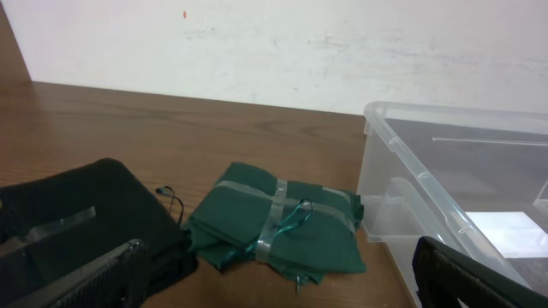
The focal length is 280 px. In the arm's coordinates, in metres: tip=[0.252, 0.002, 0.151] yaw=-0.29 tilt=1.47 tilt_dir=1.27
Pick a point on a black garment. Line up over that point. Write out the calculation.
Black garment: pixel (99, 185)
Spot straight below the gripper: below the image
Error right in the image: about -0.173 m
Error up in the image: about 0.163 m
Image right, in the arm's axes = (cos(yaw), sin(yaw)) = (cos(-0.29), sin(-0.29)) = (0.958, -0.286)
Image up, in the arm's axes = (-sin(yaw), cos(yaw)) = (0.286, 0.958)
Move = error right * image right + error up * image up = -0.173 * (0.958, -0.286) + 0.163 * (0.286, 0.958) = (-0.119, 0.206) m
Goal = tip + move = (0.252, 0.002) + (-0.119, 0.206) = (0.133, 0.208) m
Distance to move = sqrt((-0.119)^2 + 0.206^2) = 0.238 m
Lined up before moving (within 0.02 m)? 0.238 >= 0.02, so no
